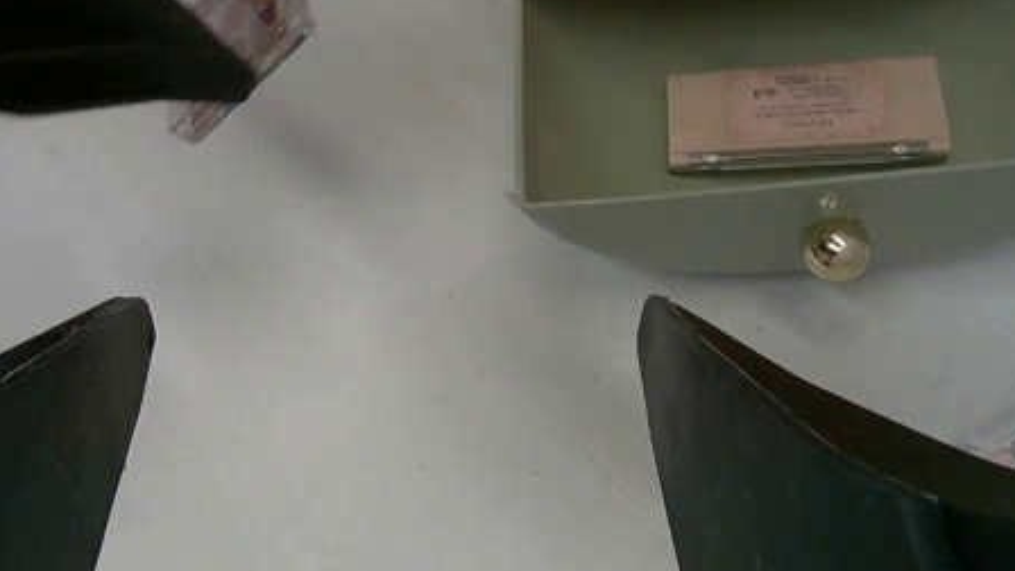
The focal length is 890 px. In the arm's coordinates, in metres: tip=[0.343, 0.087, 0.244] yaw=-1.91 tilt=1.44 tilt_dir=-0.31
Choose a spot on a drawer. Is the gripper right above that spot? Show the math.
Drawer: at (680, 232)
Spot straight below the gripper: (559, 567)
Gap right in the picture ~ 0.059 m
Gap up in the picture ~ 0.099 m
Picture right, in the arm's axes = (cos(yaw), sin(yaw)) = (cos(-1.91), sin(-1.91)) = (-0.333, -0.943)
Picture up, in the arm's axes = (-sin(yaw), cos(yaw)) = (0.943, -0.333)
Move = gap right * picture right + gap up * picture up = 0.059 * (-0.333, -0.943) + 0.099 * (0.943, -0.333) = (0.074, -0.089) m
Goal = tip + move = (0.343, 0.087) + (0.074, -0.089) = (0.417, -0.002) m
Length of the move = sqrt(0.074**2 + (-0.089)**2) = 0.116 m
Lined up (within 0.02 m)? 0.116 >= 0.02, so no
